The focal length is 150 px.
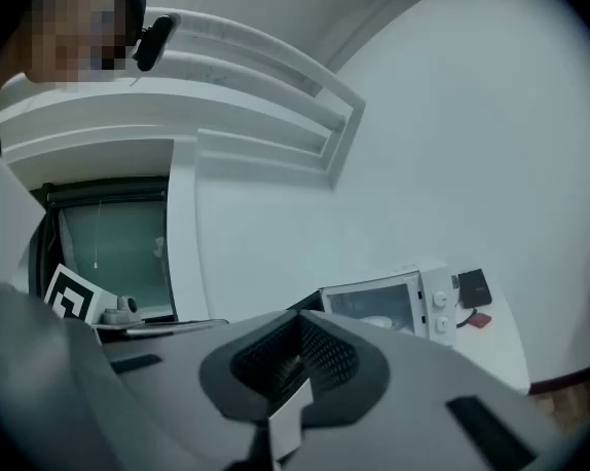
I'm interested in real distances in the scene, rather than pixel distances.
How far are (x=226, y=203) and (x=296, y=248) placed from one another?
1.299 ft

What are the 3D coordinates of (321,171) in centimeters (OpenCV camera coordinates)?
(19.5, -47.8, 110.4)

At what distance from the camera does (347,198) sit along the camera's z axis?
3.244ft

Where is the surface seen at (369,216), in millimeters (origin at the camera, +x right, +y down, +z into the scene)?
(446, -117, 870)

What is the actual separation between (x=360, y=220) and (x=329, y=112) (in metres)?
0.74

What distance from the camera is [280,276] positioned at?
687mm

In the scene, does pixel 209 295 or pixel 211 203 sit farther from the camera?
pixel 211 203

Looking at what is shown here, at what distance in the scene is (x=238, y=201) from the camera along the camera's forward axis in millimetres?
688

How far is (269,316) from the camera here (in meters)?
0.10

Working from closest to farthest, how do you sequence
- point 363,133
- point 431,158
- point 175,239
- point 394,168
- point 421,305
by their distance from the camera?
point 421,305, point 175,239, point 431,158, point 394,168, point 363,133

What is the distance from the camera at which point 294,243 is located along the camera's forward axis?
0.78 meters

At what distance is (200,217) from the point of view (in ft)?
1.88

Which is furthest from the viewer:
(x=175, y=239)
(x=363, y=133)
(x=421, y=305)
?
(x=363, y=133)

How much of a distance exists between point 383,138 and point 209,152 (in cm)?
95.4

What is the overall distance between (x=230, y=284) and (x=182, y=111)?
88.4 centimetres

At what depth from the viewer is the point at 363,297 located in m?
0.66

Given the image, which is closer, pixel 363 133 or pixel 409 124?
pixel 409 124

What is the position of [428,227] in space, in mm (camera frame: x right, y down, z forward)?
(636, -39, 604)

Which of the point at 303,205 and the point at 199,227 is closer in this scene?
the point at 199,227

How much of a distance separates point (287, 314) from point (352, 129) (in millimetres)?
1177

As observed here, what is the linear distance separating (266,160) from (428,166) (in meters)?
0.86

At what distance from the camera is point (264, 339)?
72 millimetres

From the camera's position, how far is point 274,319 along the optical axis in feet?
0.31
